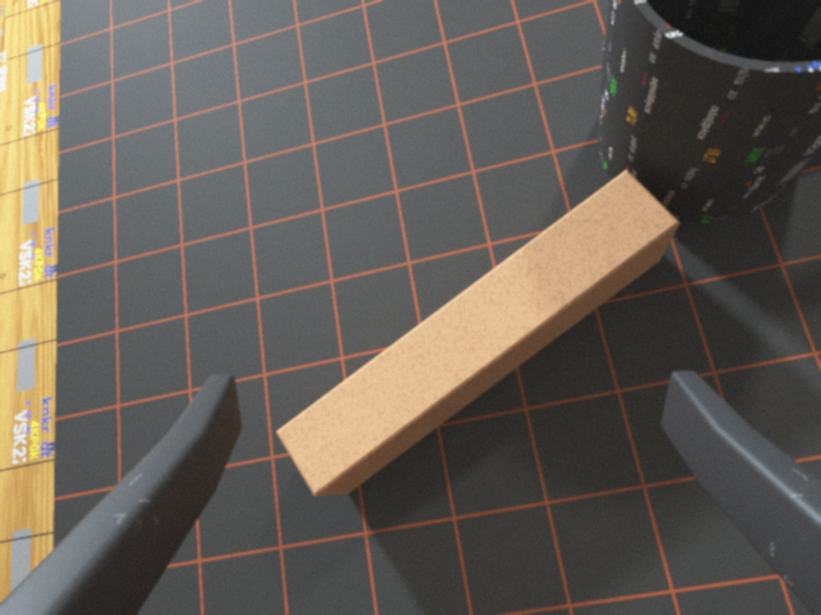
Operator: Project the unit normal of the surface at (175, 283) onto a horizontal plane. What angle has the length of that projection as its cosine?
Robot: ~90 degrees
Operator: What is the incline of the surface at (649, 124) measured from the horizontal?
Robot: ~89 degrees
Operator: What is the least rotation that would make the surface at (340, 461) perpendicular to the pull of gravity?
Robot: ~0 degrees
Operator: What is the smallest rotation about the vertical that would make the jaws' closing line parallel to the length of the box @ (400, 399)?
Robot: ~35 degrees
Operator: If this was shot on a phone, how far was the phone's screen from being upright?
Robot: ~70 degrees
